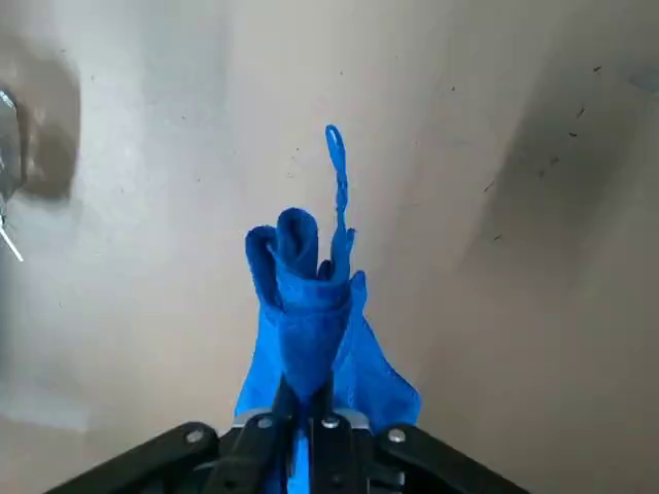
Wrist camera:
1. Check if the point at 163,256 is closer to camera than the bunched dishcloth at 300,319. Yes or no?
No
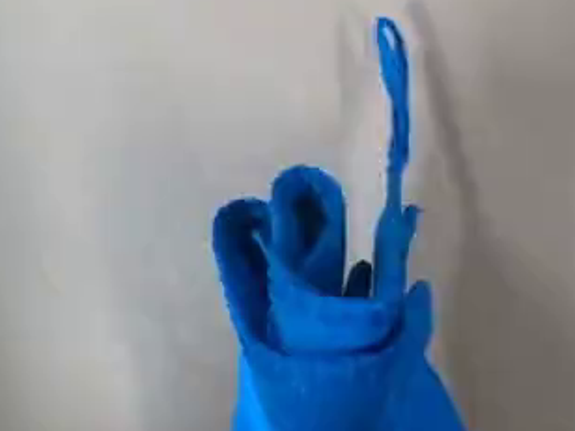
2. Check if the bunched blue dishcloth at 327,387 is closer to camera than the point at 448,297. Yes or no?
Yes
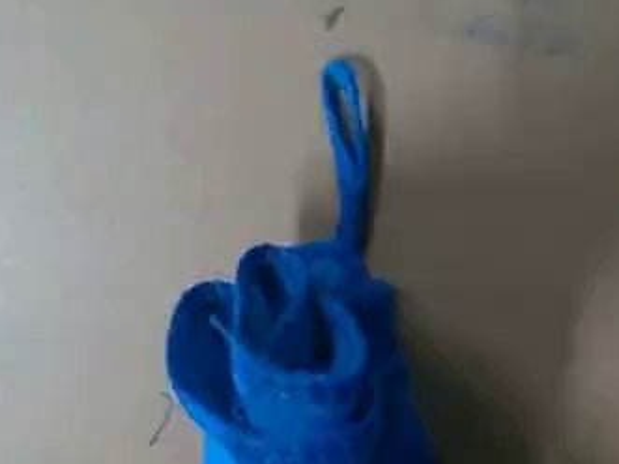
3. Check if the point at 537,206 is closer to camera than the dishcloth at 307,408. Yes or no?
No
